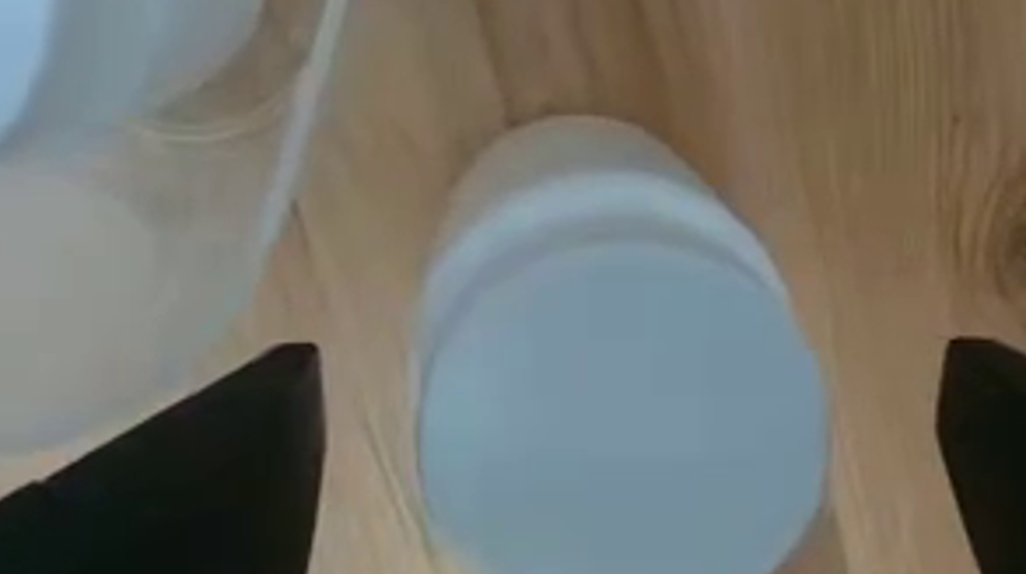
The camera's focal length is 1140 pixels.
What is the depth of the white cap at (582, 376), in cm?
9.7
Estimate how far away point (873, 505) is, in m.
0.174
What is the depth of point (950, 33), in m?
0.160
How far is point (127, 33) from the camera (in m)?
0.097
